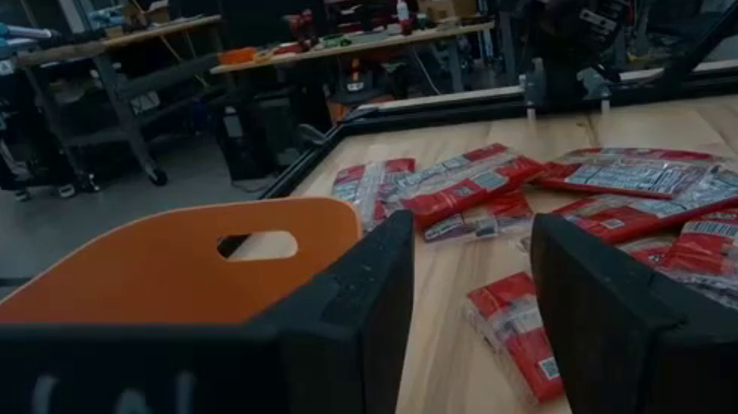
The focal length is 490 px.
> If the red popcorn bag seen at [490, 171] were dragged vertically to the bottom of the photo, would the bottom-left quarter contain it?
no
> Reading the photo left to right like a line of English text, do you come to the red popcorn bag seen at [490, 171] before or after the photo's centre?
after
